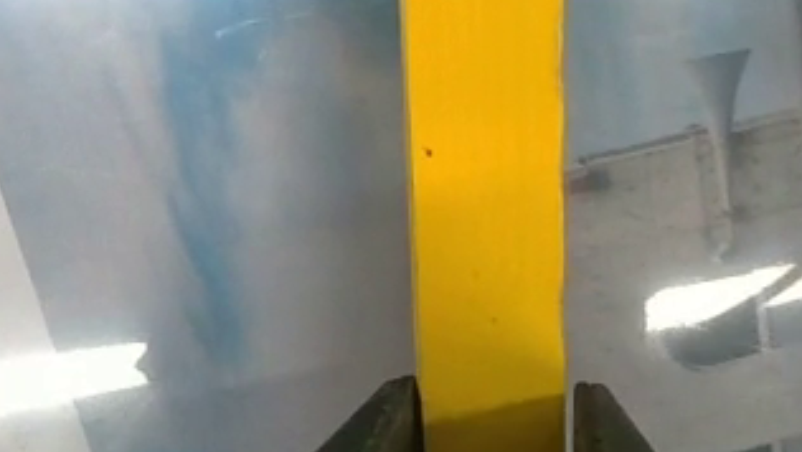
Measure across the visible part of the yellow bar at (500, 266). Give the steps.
Actual span ≈ 1.9 cm
Edges: (416, 267), (560, 266)
Span in the image = √((560 − 416)² + (267 − 266)²) = 144 px
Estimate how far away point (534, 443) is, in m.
0.138
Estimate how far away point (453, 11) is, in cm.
12.2
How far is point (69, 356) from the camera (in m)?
0.150
